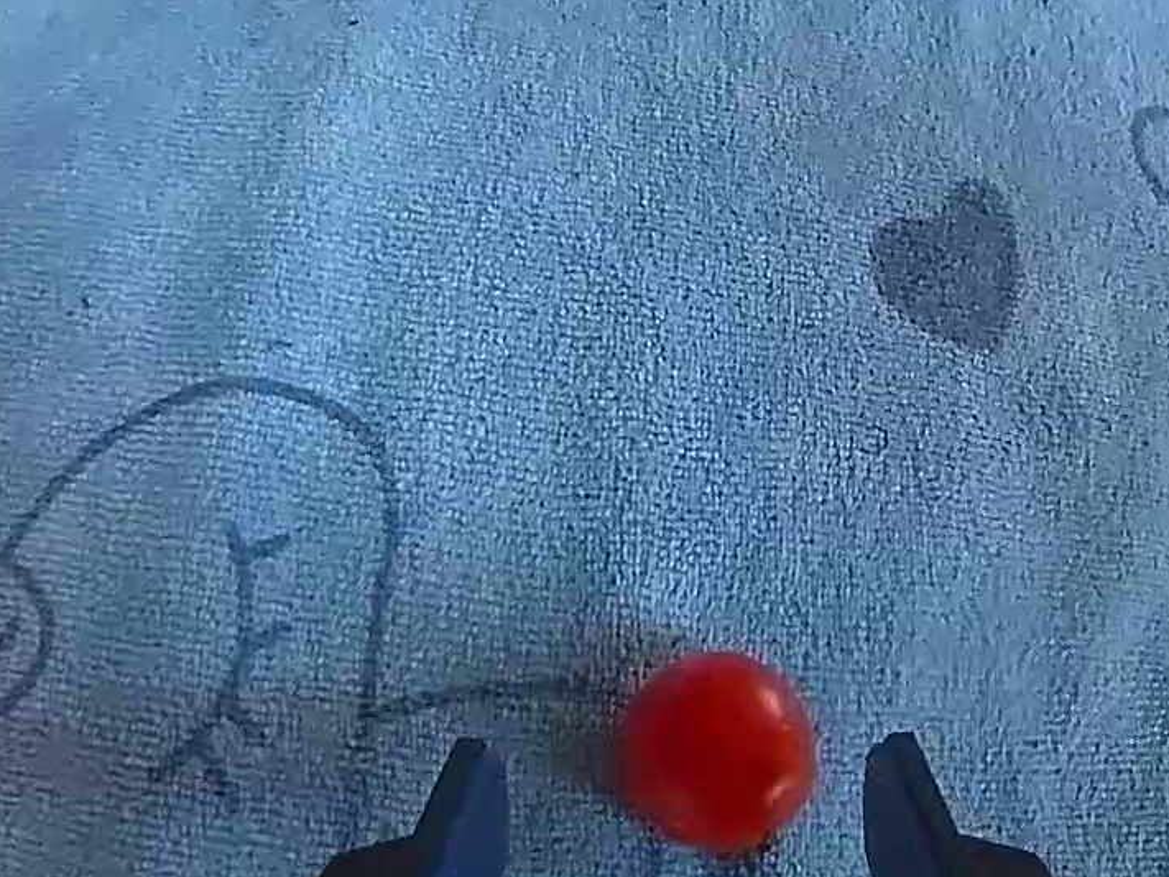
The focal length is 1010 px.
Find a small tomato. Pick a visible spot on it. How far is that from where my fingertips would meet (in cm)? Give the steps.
Where the fingertips would meet: pixel (683, 768), depth ≈ 13.1 cm
Small tomato: pixel (716, 752), depth ≈ 13.0 cm
Forward = object depth - fingertip depth = 13.0 - 13.1 = -0.1 cm
Right of the fingertips ≈ 0.4 cm
Down from the fingertips ≈ -0.2 cm
Distance = √(forward² + right² + down²) = √((-0.1)² + 0.4² + (-0.2)²) = 0.5 cm
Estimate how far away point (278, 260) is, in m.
0.146
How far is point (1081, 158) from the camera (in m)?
0.192
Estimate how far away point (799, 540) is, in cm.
15.6
